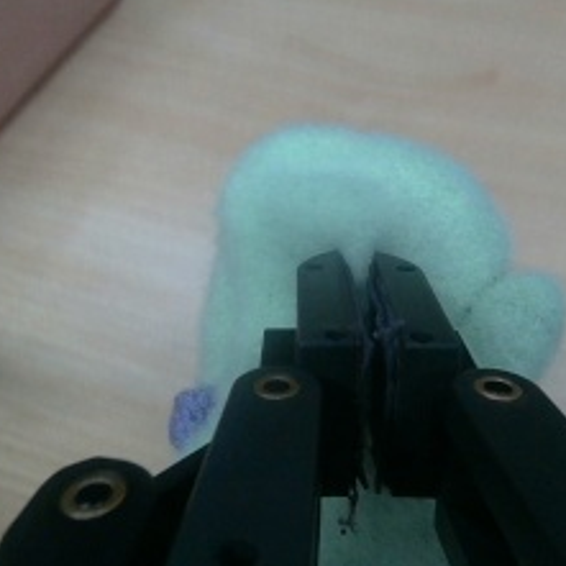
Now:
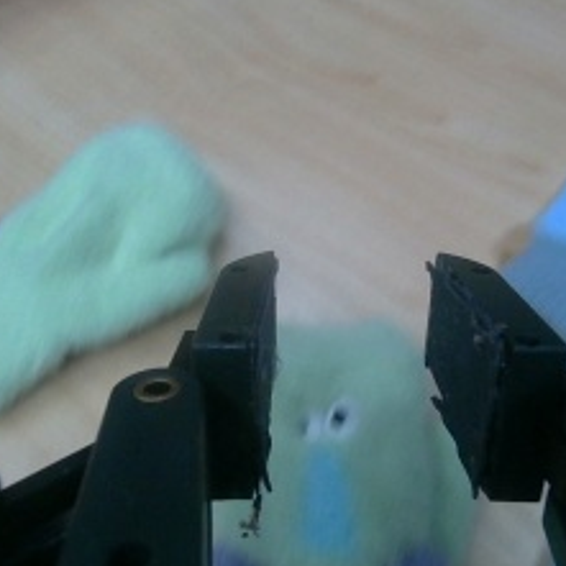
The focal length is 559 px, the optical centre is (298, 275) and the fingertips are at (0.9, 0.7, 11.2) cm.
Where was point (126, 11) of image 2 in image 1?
[174, 90]
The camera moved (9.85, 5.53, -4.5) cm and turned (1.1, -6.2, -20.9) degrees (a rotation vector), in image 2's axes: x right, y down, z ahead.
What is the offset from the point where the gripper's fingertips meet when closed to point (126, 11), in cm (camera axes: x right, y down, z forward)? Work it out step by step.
In image 1: (174, 90)
Lens distortion: small
Corrected for the turn = (174, 90) rotated by (-1.1, 6.2, 20.9) degrees = (306, 83)
Parallax in x = 306 - 126 = 180 px
Pixels from centre = 306 - 298 = 8 px
Depth = (focal length * move right - pixels from centre * move ahead) / parallax = (559 * 9.85 - 8 * (-4.5)) / 180 = (5506.15 - (-36)) / 180 = 5542.15 / 180 = 30.8 cm
Right of the camera ≈ -9.6 cm
Down from the camera ≈ -14.7 cm
Offset = (right, down, depth) - fingertips = (-9.6, -14.7, 30.8) - (0.9, 0.7, 11.2) = (-10.5, -15.4, 19.6) cm
Would the fingertips close on that exact spot? no
